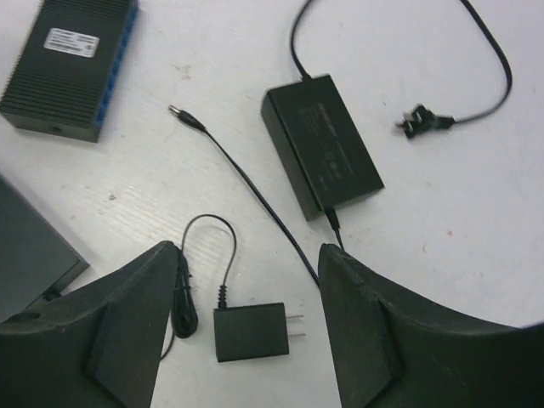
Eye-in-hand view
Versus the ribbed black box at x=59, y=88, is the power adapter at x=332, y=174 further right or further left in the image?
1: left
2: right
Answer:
2: right
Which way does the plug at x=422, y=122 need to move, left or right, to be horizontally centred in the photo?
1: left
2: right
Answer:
1: left
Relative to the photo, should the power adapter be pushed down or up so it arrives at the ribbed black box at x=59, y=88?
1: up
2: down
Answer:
1: up
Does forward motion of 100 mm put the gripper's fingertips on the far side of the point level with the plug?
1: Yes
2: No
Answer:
2: No
